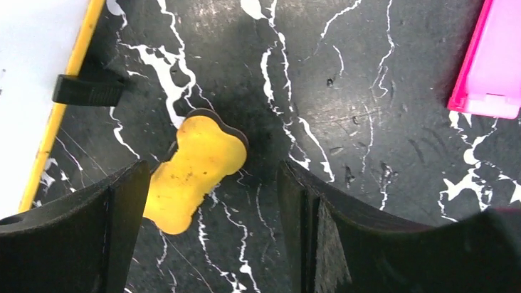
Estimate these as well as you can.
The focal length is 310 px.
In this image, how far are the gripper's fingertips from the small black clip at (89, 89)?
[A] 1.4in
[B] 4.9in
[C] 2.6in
[C] 2.6in
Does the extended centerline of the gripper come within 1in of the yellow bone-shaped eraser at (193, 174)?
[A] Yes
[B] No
[A] Yes
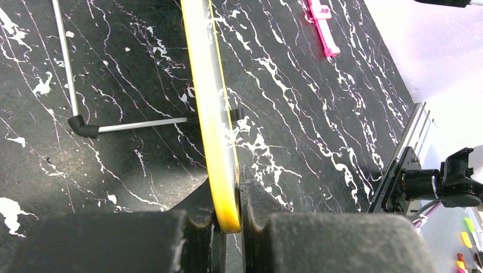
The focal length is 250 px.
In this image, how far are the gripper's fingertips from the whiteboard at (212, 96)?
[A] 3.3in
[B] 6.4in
[A] 3.3in
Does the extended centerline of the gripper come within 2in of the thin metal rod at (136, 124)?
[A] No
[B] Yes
[A] No
